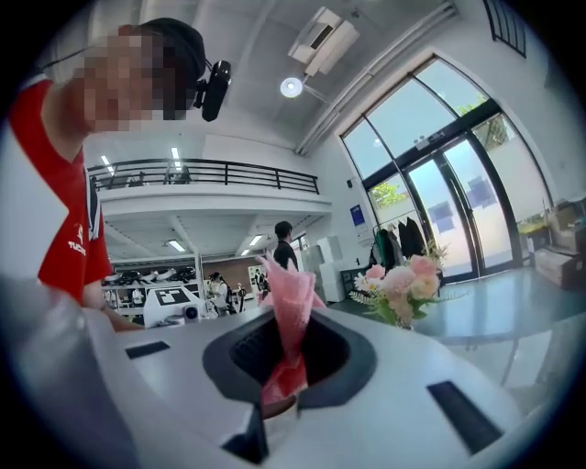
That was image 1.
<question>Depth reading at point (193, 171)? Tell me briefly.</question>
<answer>Around 9.2 ft.</answer>
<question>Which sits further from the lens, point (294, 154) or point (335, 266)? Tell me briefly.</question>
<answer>Point (294, 154), I'd say.</answer>
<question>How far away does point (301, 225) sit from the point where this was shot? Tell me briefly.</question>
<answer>Its depth is about 15.8 ft.</answer>
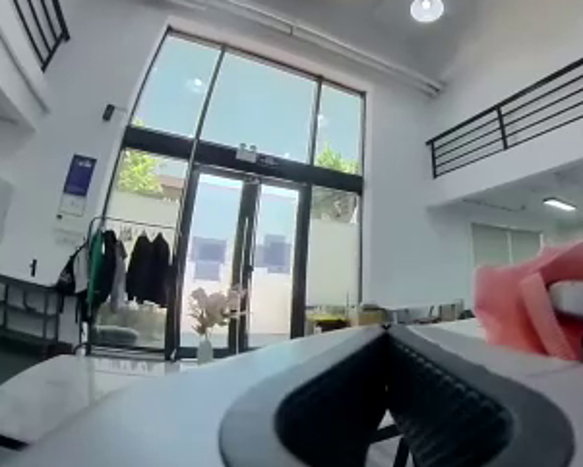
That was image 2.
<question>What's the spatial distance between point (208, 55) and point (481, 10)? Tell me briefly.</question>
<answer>It comes to 15.3 ft.</answer>
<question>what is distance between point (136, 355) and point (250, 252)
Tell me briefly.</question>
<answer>6.0 ft</answer>
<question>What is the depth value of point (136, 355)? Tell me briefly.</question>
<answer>Close to 11.1 ft.</answer>
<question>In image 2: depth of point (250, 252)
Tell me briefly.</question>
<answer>12.9 ft from the camera.</answer>
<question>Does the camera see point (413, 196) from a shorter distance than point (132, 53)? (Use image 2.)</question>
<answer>No</answer>
